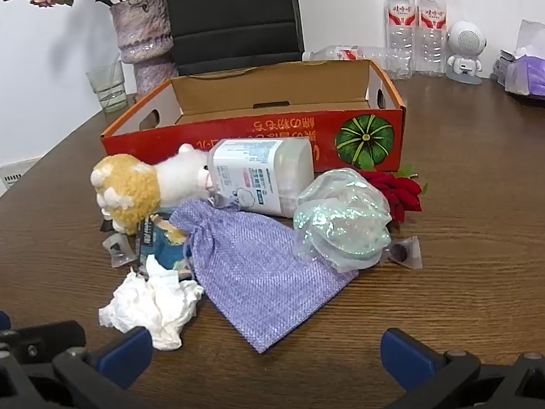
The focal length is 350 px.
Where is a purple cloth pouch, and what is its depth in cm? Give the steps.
Position in the image: (247, 268)
Opposite edges: (208, 295), (284, 226)
Apparent size = √((284 - 208)² + (295 - 226)²) = 103 px
Real size ≈ 7.9 cm
Distance = focal length · real size / apparent size = 350 · 7.9 / 103 = 26.8 cm
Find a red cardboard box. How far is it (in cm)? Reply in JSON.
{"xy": [265, 95], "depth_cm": 53.2}
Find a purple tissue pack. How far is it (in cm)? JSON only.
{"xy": [535, 78], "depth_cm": 44.5}
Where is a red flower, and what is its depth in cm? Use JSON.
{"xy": [401, 193], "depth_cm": 24.4}
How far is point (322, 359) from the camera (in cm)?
21.0
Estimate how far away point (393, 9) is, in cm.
55.5
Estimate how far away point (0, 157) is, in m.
1.082
